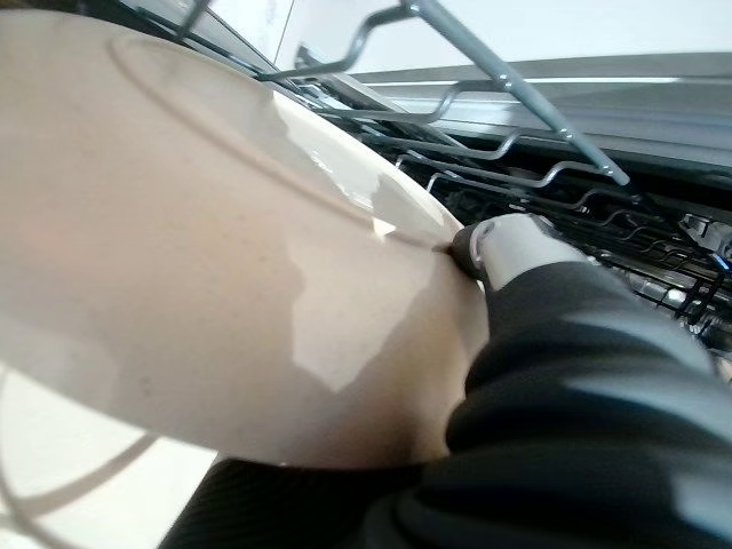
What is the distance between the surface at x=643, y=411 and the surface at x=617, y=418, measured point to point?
Looks like 0.3 cm.

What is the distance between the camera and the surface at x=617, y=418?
Close to 4.4 cm.

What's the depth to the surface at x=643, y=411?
Estimated at 4.3 cm.

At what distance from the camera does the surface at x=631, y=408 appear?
Depth: 4.3 cm.

